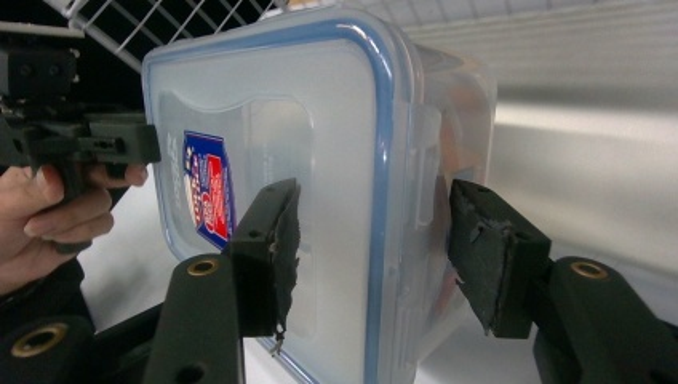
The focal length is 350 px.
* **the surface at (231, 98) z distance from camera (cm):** 13.3
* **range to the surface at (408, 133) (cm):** 7.4
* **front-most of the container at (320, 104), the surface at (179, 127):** container at (320, 104)
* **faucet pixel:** Faucet not found.
